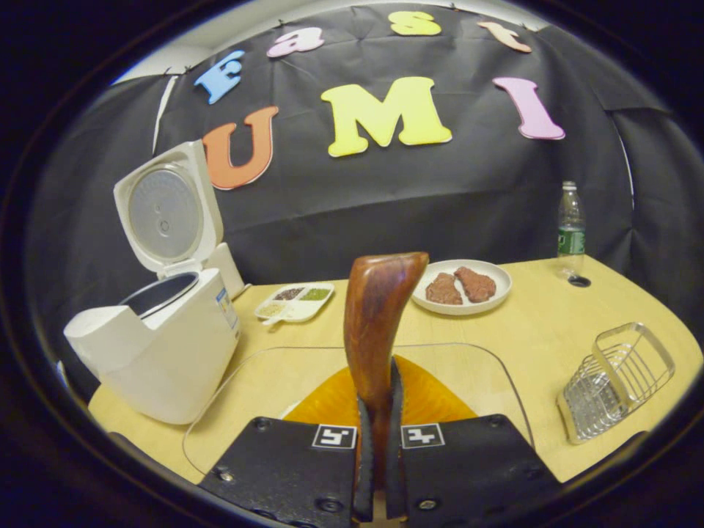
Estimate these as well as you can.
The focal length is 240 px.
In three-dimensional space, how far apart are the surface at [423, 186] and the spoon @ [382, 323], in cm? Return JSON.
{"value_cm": 60.2}

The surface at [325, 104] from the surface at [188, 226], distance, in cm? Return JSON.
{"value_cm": 57.2}

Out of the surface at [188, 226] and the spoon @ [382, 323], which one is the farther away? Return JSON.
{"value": "surface at [188, 226]"}

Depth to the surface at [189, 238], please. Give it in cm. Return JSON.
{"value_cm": 34.4}

